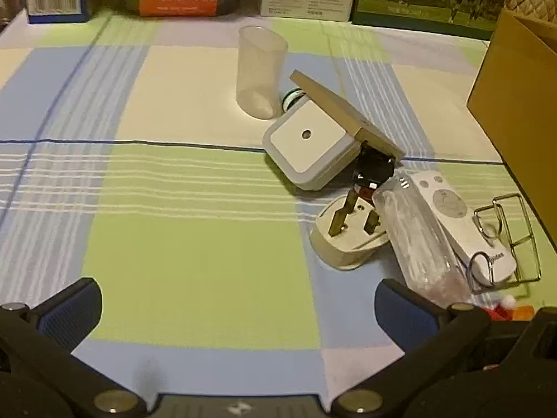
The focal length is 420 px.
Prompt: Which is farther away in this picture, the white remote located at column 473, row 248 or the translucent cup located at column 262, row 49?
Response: The translucent cup.

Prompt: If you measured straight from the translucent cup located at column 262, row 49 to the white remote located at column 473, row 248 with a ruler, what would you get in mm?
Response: 232 mm.

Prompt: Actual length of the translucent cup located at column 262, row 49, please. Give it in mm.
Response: 83 mm.

